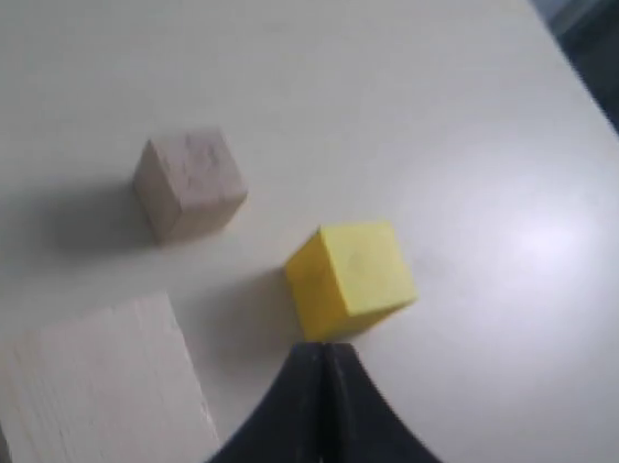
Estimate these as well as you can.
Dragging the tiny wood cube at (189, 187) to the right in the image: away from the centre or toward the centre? Toward the centre.
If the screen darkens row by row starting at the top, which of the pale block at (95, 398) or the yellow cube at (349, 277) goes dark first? The yellow cube.
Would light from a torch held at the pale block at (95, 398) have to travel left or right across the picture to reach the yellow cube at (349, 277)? Right.
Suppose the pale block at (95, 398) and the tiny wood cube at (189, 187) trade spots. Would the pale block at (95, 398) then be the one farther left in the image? No.
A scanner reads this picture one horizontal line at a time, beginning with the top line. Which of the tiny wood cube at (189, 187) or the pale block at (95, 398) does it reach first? The tiny wood cube.
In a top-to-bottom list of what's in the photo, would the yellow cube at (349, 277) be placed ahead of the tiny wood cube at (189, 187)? No.
